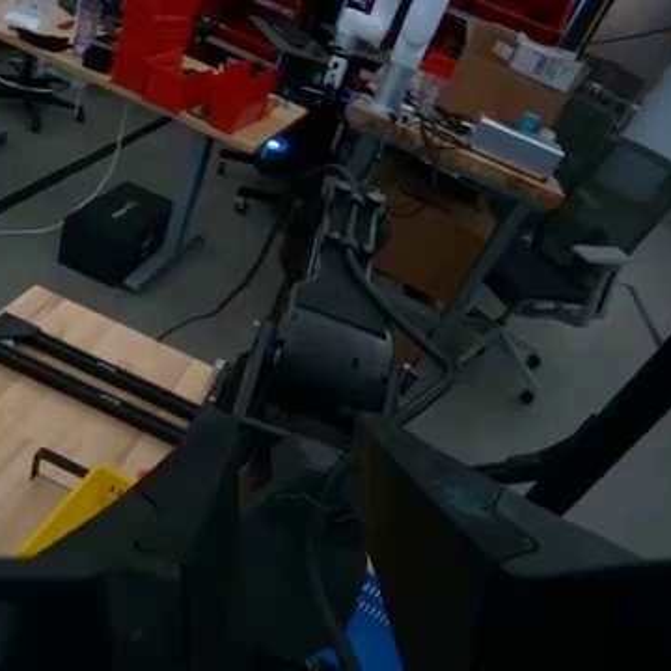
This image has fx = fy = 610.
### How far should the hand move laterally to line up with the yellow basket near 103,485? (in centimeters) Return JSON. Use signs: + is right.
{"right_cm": -13.1}

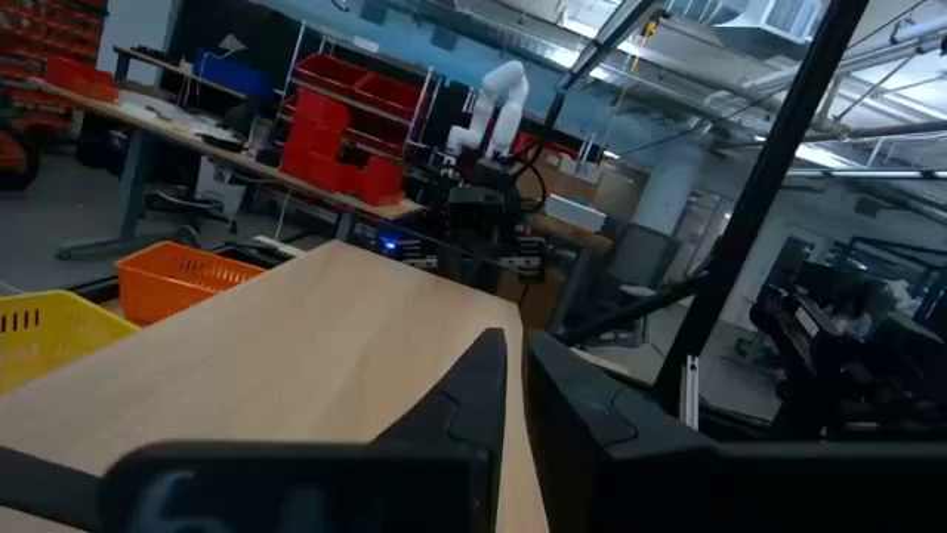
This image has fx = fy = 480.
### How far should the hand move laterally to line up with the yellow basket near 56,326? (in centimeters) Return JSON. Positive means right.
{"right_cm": -34.2}

